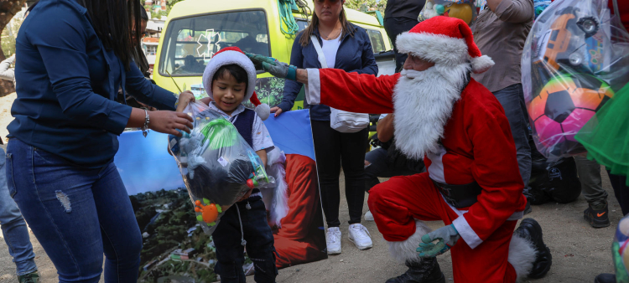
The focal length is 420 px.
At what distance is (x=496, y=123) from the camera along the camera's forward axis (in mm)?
1875

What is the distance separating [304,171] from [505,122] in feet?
4.77

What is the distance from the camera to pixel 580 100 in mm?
1499

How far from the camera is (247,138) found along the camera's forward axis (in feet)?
7.21

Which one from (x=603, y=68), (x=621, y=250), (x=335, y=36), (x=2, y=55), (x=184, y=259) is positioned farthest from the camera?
(x=2, y=55)

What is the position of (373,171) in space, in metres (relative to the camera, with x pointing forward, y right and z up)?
(3.60, 0.51, -0.26)

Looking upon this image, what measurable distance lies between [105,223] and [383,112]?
151 cm

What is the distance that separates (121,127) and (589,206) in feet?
10.8

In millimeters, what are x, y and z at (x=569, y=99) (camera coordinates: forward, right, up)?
(1524, 930, 155)

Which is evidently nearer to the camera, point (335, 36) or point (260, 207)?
point (260, 207)

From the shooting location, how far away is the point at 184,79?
4.41 metres

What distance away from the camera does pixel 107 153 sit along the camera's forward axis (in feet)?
5.68

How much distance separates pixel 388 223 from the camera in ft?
7.22

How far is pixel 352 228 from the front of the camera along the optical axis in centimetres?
320

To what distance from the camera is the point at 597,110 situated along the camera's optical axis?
147cm

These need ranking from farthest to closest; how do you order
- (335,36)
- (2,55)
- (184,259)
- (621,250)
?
(2,55) > (335,36) > (184,259) > (621,250)

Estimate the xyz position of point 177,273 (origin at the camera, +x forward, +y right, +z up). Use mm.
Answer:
(2646, -870, -838)

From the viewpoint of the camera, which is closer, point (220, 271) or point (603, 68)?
point (603, 68)

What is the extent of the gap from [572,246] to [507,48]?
54.7 inches

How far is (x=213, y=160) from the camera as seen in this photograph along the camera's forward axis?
1.88 m

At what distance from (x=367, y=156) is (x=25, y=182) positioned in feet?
8.57

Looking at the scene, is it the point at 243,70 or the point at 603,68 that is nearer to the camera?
the point at 603,68

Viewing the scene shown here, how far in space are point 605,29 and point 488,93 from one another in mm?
567
